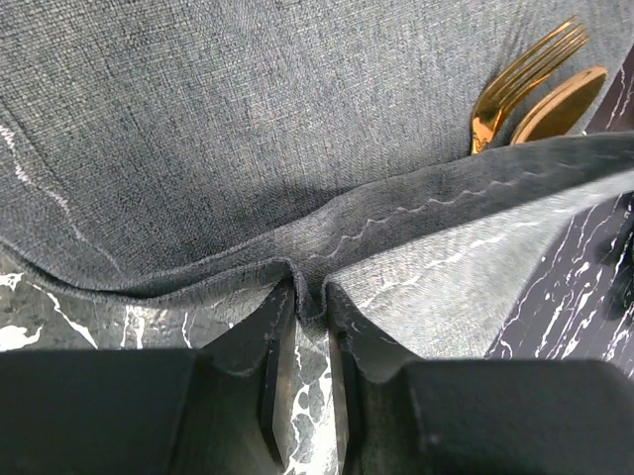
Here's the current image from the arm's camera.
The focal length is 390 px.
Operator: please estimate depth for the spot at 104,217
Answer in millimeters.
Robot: The spot at 104,217 sits about 130 millimeters away.
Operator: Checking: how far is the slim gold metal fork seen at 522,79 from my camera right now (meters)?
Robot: It's about 0.205 meters away.
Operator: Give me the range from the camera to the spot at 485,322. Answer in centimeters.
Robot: Depth: 26.4 centimeters.
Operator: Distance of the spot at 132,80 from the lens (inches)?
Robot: Somewhere near 4.7 inches.
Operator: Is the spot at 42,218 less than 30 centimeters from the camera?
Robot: Yes
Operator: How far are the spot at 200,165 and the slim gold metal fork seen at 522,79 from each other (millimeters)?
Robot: That's roughly 176 millimeters.
